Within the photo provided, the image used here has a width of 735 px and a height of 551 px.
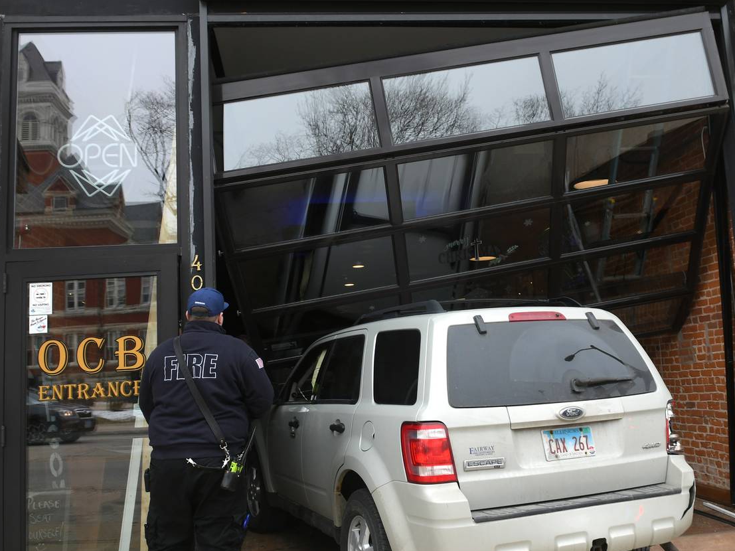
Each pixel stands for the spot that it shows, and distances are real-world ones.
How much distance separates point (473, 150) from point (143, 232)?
9.13 feet

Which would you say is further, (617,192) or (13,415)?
(617,192)

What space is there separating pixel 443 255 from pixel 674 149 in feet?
7.67

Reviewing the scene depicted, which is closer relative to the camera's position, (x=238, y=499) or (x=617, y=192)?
(x=238, y=499)

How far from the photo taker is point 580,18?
6304 millimetres

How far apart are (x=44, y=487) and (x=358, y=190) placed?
133 inches

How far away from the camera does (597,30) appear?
6.25m

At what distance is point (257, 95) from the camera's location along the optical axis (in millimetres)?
6277

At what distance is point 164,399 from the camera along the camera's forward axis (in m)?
4.19

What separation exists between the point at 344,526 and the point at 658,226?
4.38 metres

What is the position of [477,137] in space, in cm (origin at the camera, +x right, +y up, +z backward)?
(93, 117, -614)

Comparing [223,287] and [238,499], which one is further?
[223,287]

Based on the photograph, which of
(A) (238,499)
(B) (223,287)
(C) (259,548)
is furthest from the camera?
(B) (223,287)

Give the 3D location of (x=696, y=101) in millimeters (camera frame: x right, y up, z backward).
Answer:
(2830, 1495, -6155)

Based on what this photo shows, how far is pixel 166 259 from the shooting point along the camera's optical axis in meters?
5.43

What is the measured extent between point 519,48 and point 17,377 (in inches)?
187

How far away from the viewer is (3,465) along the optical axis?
5277 mm

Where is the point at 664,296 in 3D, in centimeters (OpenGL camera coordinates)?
(296, -21, -720)

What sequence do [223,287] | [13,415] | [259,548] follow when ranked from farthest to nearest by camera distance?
[223,287], [259,548], [13,415]

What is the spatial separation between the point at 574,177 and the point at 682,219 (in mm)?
1309

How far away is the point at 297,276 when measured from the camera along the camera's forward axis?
7.05m

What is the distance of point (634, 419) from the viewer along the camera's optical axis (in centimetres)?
426

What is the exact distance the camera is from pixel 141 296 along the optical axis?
5.45 metres
